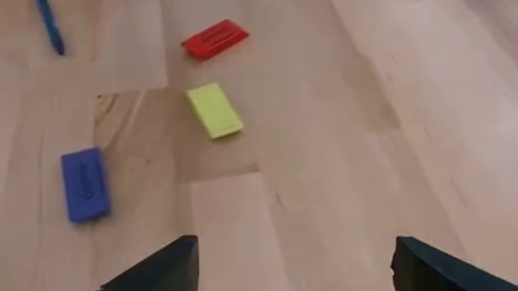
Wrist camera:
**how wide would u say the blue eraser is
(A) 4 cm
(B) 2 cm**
(B) 2 cm

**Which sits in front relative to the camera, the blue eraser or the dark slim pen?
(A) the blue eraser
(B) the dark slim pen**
(A) the blue eraser

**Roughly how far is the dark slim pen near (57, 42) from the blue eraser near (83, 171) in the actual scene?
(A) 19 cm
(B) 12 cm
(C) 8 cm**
(B) 12 cm

